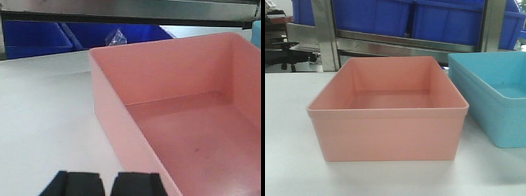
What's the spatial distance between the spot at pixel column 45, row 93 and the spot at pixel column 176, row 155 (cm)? 22 centimeters.
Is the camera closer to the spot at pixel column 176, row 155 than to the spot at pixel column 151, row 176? No.
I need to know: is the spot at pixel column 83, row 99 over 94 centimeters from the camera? No.
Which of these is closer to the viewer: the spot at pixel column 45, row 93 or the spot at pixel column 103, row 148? The spot at pixel column 103, row 148.
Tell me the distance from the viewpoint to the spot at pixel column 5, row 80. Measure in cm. 60 centimeters.
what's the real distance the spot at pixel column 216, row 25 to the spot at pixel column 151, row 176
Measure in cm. 78 centimeters.
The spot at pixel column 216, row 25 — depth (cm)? 86 centimeters.
